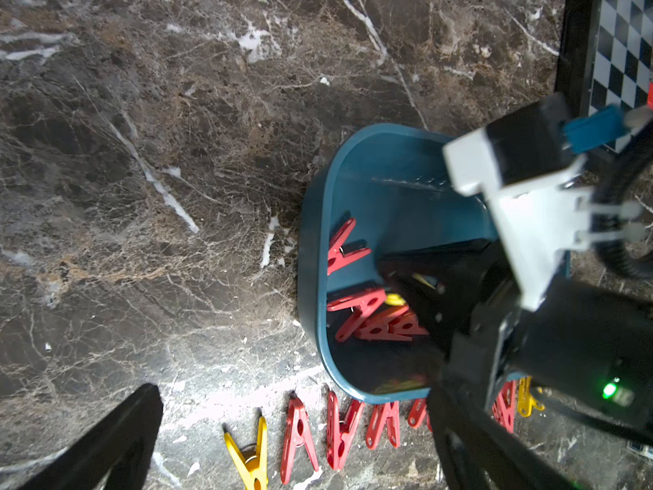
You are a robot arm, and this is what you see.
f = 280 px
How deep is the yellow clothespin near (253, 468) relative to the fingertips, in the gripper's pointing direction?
45mm
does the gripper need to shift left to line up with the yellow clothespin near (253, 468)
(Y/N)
Y
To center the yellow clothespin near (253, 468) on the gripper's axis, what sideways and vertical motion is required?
27mm to the left, then 142mm down
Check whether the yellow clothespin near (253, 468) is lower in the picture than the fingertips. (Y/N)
Y
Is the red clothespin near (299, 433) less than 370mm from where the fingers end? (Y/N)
Y
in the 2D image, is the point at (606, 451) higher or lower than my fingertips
lower
